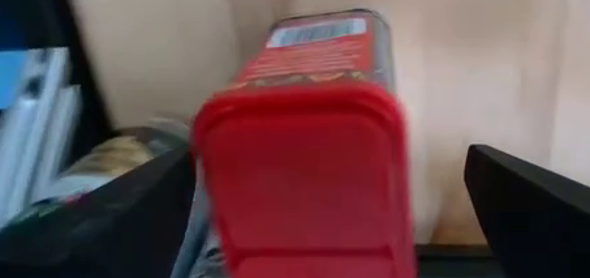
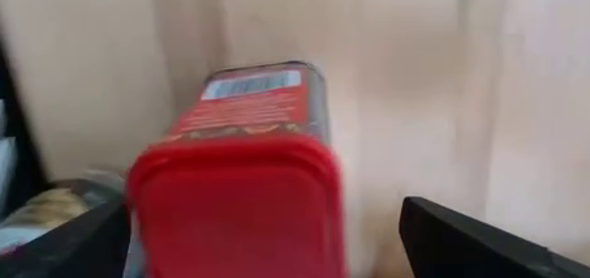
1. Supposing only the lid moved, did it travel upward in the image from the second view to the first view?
yes
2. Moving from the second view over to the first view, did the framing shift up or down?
down
